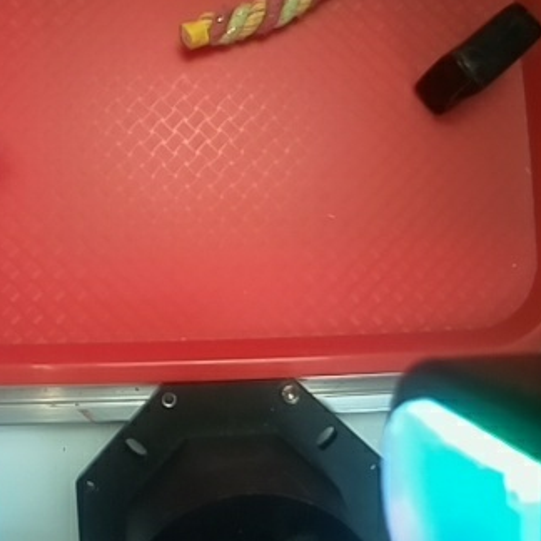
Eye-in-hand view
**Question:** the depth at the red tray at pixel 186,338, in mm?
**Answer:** Approximately 277 mm.

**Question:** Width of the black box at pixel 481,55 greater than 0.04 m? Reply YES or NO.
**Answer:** NO.

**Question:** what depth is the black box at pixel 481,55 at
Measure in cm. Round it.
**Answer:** Close to 25 cm.

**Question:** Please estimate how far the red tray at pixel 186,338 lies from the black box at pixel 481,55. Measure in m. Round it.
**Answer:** It comes to 0.20 m.

